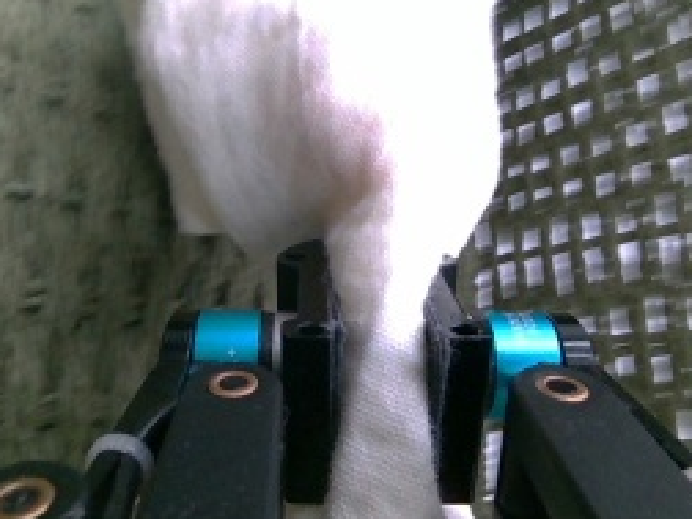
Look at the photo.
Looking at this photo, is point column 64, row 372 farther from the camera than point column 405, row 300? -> Yes
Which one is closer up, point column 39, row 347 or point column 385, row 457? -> point column 385, row 457
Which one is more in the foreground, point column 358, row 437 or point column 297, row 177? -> point column 358, row 437
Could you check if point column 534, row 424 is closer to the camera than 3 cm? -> No
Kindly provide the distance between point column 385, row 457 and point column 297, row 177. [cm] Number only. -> 4.9
